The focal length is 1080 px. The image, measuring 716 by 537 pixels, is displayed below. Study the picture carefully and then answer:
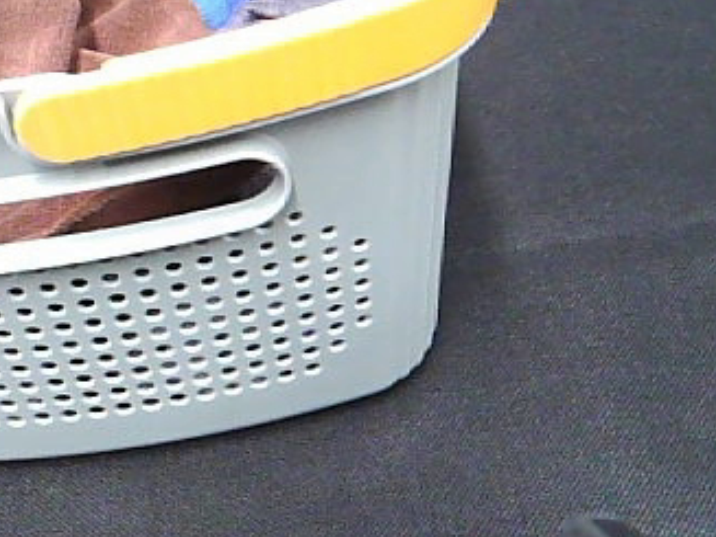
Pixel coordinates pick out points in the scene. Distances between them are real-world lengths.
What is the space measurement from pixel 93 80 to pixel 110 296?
9.2cm

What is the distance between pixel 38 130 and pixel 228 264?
0.284ft

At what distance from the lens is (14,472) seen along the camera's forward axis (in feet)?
1.377

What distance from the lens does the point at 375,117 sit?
0.320 meters

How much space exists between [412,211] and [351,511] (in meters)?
0.120

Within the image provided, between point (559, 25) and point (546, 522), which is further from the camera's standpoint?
point (559, 25)

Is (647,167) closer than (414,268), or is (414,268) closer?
(414,268)

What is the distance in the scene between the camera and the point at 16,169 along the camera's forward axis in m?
0.296

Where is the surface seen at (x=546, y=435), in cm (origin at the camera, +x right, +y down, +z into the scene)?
(7.2, 6.5, 42.6)

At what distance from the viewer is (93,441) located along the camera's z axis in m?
0.409

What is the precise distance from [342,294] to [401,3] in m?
0.118

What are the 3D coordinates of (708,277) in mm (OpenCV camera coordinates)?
(146, 4, 476)

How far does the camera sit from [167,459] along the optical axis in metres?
0.422

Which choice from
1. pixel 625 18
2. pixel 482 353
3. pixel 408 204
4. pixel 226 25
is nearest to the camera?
pixel 408 204

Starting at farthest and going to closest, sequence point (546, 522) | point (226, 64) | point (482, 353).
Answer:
point (482, 353), point (546, 522), point (226, 64)

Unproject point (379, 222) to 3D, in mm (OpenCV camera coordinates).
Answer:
(7, -15, 358)

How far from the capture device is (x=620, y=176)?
1.703 ft

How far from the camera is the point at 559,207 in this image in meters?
0.508

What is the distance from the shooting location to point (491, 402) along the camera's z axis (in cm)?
43.7

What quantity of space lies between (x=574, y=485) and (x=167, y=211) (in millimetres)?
182

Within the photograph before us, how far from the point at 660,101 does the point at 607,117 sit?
2.7cm

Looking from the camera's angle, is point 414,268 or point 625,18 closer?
point 414,268

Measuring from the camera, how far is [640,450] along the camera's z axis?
420 millimetres
